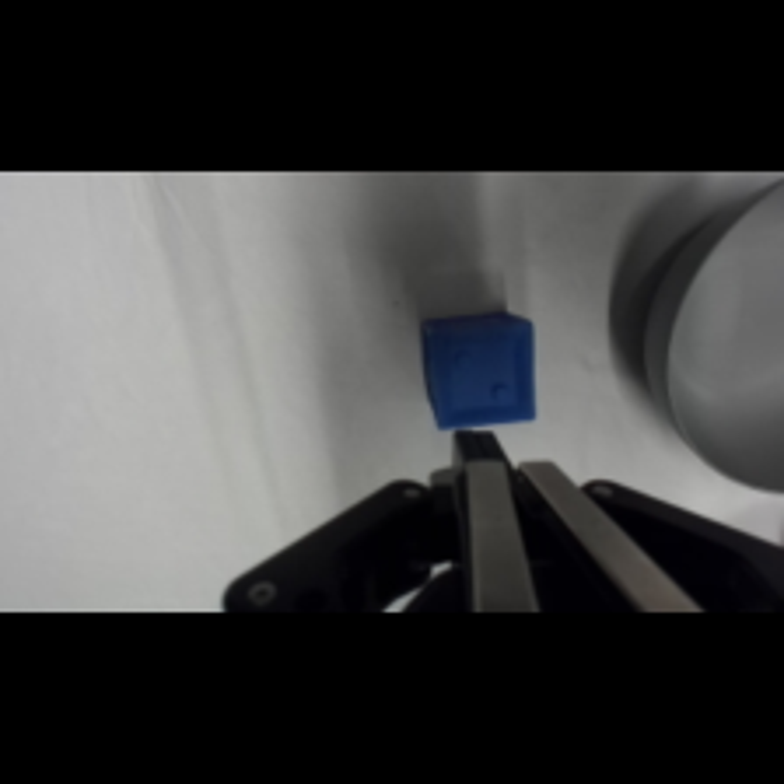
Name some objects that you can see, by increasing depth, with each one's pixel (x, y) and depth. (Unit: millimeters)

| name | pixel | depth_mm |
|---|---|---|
| blue cube | [481, 372] | 237 |
| gray bowl | [715, 323] | 276 |

